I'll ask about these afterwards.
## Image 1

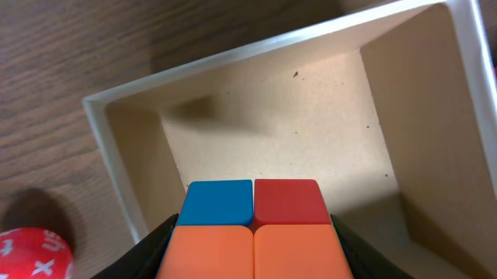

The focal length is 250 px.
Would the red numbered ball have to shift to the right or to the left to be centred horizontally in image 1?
right
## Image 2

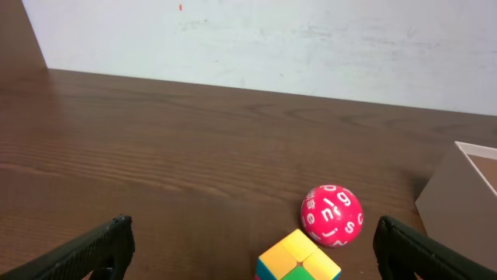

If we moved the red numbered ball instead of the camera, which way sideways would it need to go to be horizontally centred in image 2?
left
